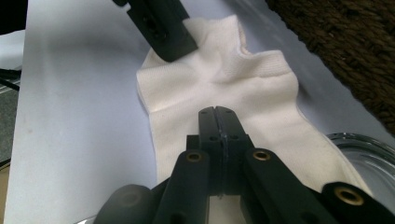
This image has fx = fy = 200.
What's the camera's distance to point (72,194)? 10.7 cm
hey which is further back, point (238,171) or the sock at pixel (186,89) The sock at pixel (186,89)
Point (131,60) vs point (356,71), which is nearer the lens? Point (356,71)
How far does point (356,71) sit from the sock at pixel (186,89)? 9.4 cm
does the camera sit more than 4.5 cm from point (368,146)
Reply YES or NO. YES
How far off is point (96,64) from whoever took this picture? 15.3 cm
Under 9.3 cm from the camera, point (308,47)? Reply YES or NO. NO
